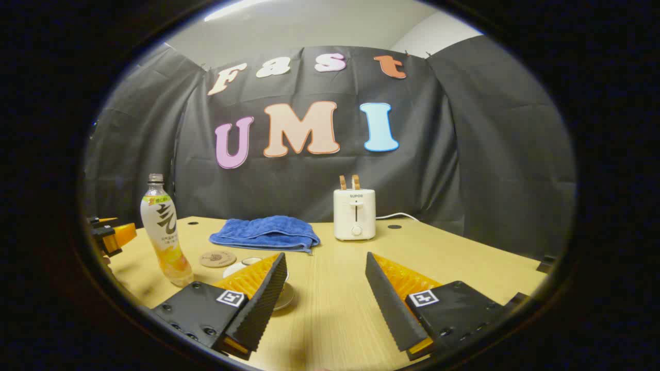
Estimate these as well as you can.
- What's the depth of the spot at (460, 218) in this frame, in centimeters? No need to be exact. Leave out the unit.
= 72
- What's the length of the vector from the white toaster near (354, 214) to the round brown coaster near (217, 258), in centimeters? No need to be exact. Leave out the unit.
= 40
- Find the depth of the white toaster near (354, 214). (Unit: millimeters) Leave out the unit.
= 472
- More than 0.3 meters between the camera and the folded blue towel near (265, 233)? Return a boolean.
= true
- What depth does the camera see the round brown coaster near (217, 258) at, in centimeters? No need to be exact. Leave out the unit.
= 29
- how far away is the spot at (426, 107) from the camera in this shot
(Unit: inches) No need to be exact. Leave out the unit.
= 28
